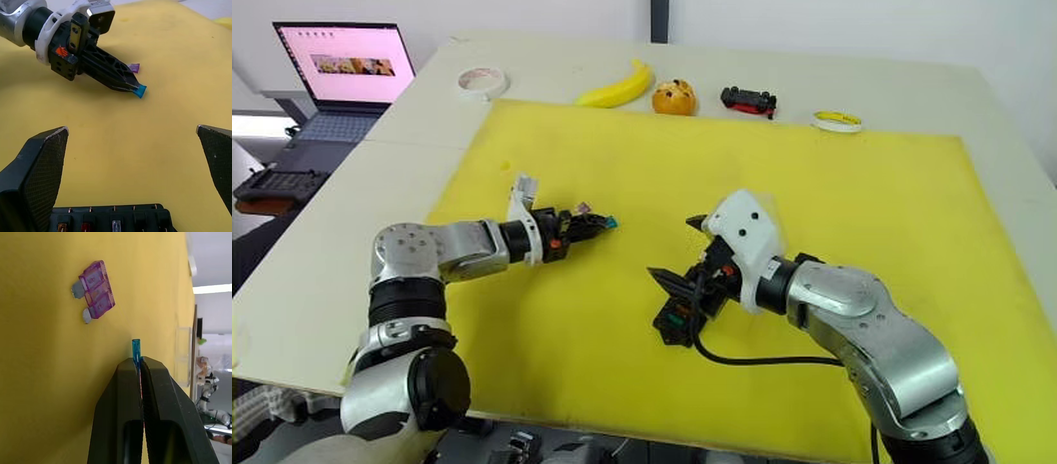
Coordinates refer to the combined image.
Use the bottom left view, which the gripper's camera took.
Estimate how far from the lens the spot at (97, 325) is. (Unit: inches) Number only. 3.3
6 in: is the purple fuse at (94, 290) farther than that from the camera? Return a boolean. false
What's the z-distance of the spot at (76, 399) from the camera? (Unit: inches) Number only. 2.9
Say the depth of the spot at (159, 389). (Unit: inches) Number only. 2.6
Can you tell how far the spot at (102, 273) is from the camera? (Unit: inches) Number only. 3.1
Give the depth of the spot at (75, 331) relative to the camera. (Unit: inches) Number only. 2.8
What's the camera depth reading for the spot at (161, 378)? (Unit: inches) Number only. 2.9
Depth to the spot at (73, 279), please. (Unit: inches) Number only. 2.7
